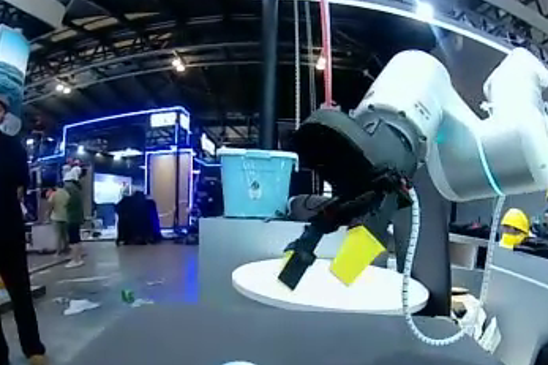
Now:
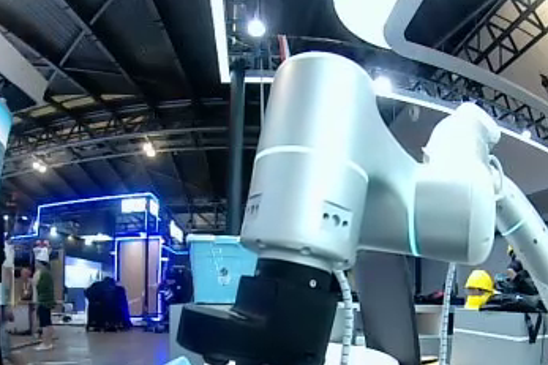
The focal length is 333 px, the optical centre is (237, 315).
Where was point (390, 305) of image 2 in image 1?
[428, 236]
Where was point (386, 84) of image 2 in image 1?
[428, 10]
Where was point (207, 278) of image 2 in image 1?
[238, 192]
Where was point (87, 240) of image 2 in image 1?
[116, 156]
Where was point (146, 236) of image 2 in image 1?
[176, 149]
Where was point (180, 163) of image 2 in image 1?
[211, 77]
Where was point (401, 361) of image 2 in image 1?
[432, 290]
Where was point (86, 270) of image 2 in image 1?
[115, 186]
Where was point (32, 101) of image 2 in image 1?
[50, 27]
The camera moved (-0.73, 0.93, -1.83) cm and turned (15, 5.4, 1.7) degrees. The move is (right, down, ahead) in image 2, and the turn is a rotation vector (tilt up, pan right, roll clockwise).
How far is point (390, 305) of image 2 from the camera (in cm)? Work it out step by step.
In image 1: (428, 236)
Lens distortion: too large to triangulate
Depth ~ 105.5 cm
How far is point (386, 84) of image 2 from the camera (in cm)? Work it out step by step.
In image 1: (428, 10)
Lens distortion: too large to triangulate
Depth ~ 259.1 cm
